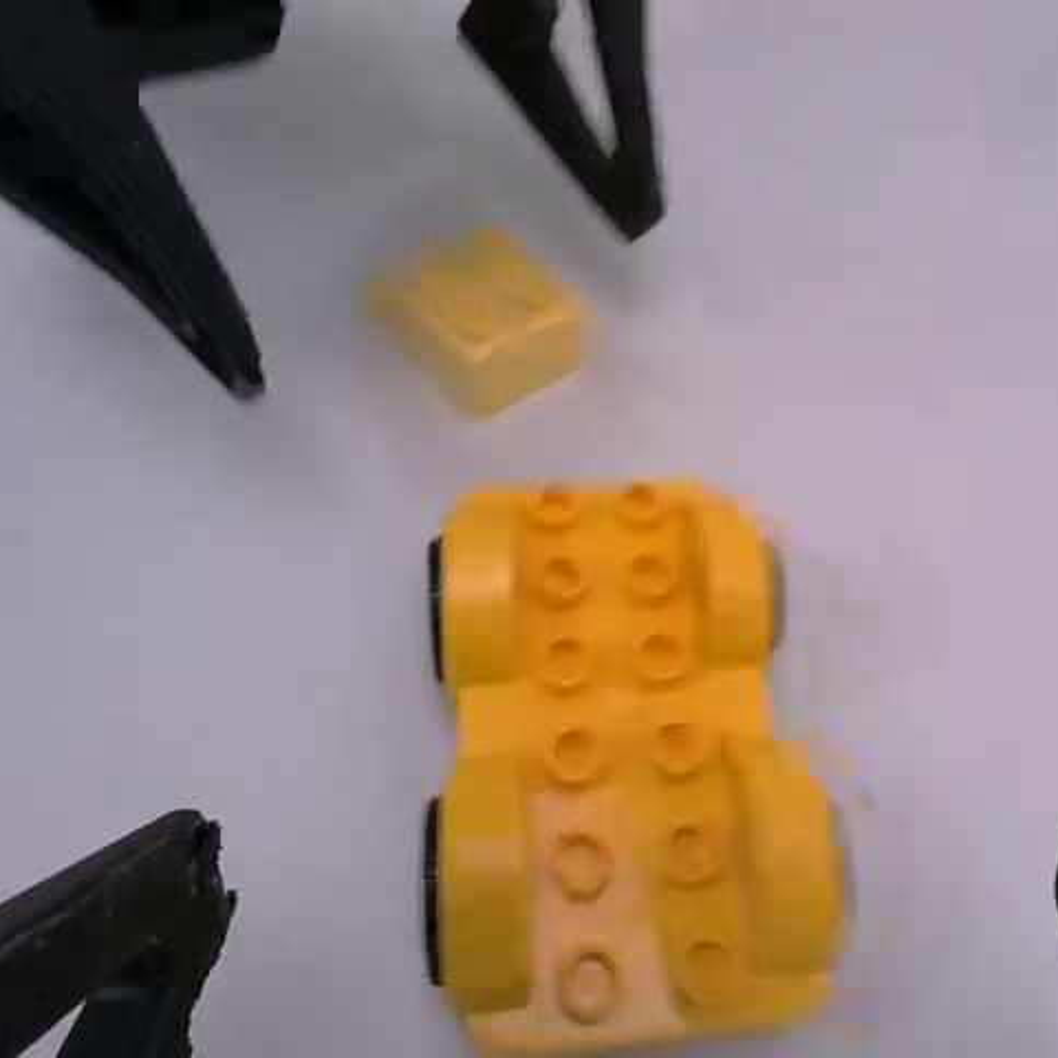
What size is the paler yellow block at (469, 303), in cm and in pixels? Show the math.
Physical size: about 4.0 cm
Opposite edges: (424, 256), (547, 385)
Size in the image = sqrt((547 - 424)^2 + (385 - 256)^2) = 178 px
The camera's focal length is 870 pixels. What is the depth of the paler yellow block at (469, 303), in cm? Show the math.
Depth = focal length * physical size / size in the image = 870 * 4.0 / 178 = 19.6 cm
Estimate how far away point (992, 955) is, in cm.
14.1
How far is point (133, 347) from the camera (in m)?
0.201
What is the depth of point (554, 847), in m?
0.123
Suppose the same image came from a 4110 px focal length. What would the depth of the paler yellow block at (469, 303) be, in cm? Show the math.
Depth = focal length * physical size / size in the image = 4110 * 4.0 / 178 = 92.4 cm
